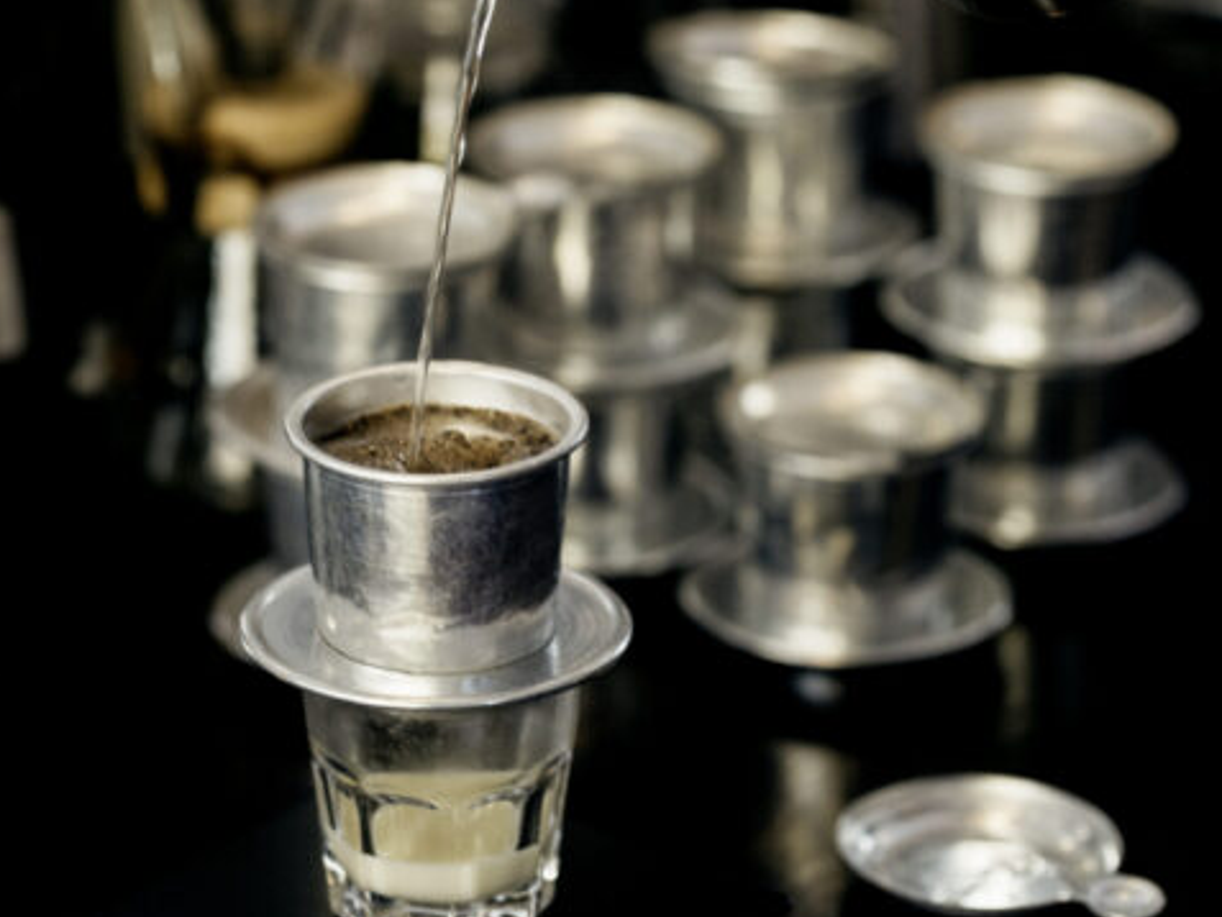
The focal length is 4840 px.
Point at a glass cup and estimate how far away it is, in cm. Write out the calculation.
Pixel: (441, 818)
Endpoints: (324, 867), (570, 764)
Size in the image = sqrt((570 - 324)^2 + (867 - 764)^2) = 267 px
Actual size ≈ 6.6 cm
Distance from the camera = focal length * actual size / size in the image = 4840 * 6.6 / 267 = 119.6 cm
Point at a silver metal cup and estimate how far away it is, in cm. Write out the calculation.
Pixel: (352, 303)
Endpoints: (249, 457), (439, 170)
Size in the image = sqrt((439 - 249)^2 + (457 - 170)^2) = 344 px
Actual size ≈ 9.8 cm
Distance from the camera = focal length * actual size / size in the image = 4840 * 9.8 / 344 = 137.9 cm
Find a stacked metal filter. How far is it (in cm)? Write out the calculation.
Pixel: (618, 311)
Endpoints: (582, 96), (659, 567)
Size in the image = sqrt((659 - 582)^2 + (567 - 96)^2) = 477 px
Actual size ≈ 14.4 cm
Distance from the camera = focal length * actual size / size in the image = 4840 * 14.4 / 477 = 146.1 cm
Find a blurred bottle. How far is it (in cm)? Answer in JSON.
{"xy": [16, 24], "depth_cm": 147.7}
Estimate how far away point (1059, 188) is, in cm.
147.2
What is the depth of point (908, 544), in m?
1.391
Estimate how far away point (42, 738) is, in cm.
134.5
